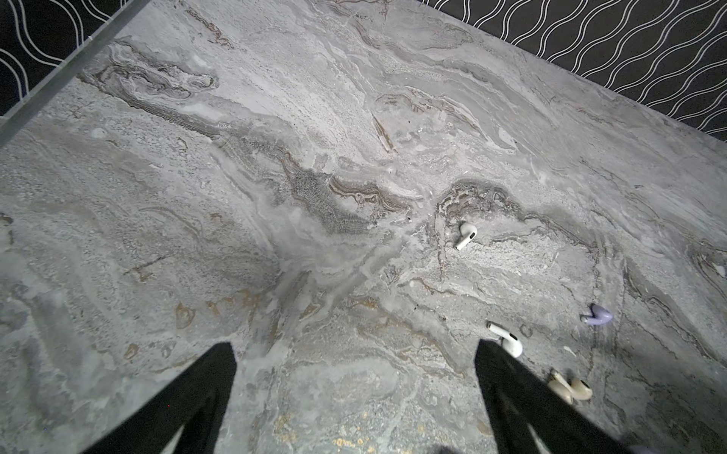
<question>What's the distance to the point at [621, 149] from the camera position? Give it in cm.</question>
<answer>approximately 41.8 centimeters</answer>
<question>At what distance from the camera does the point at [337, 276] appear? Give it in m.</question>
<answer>approximately 0.223 meters</answer>
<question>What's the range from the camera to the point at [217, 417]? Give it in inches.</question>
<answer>approximately 3.4 inches</answer>
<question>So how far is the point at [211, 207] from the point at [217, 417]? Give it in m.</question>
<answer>approximately 0.168 meters</answer>
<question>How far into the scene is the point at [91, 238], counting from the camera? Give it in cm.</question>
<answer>approximately 18.8 centimeters</answer>
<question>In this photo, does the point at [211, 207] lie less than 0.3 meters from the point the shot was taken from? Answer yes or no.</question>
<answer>yes</answer>
